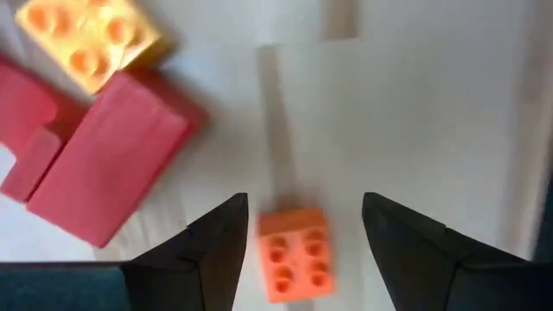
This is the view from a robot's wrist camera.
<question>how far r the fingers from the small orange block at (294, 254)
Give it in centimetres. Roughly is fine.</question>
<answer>3 cm.</answer>
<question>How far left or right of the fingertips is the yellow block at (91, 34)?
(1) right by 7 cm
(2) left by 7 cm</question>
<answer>(2)</answer>
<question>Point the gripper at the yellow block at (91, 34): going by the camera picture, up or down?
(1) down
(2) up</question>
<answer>(2)</answer>
